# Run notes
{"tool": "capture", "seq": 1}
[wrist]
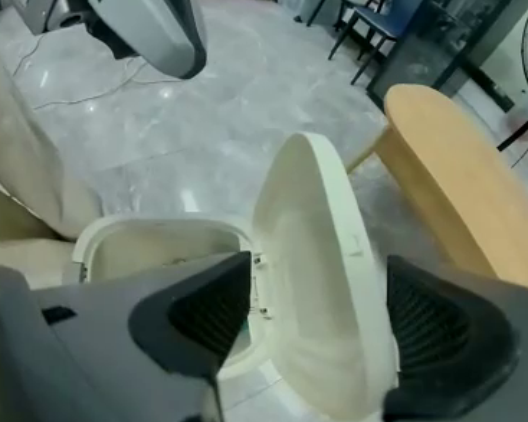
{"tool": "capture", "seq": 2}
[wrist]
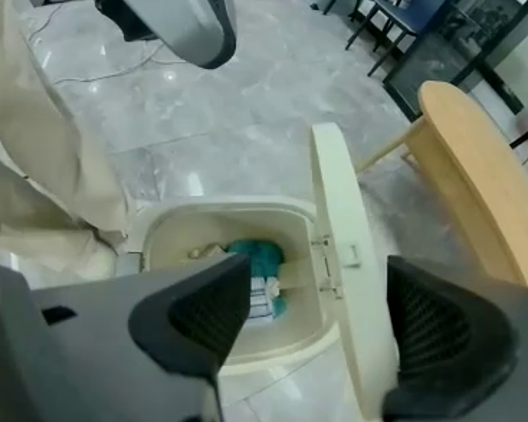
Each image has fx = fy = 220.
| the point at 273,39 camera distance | 107 centimetres |
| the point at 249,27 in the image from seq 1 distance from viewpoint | 127 centimetres |
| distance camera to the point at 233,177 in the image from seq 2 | 76 centimetres |
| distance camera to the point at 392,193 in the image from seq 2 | 86 centimetres |
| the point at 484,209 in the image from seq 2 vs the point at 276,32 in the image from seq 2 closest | the point at 484,209 in the image from seq 2 |
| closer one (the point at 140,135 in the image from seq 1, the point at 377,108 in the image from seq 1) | the point at 140,135 in the image from seq 1 |
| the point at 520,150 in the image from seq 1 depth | 70 centimetres |
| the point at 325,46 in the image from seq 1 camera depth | 136 centimetres |
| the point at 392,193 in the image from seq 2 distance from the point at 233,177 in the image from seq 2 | 68 centimetres |
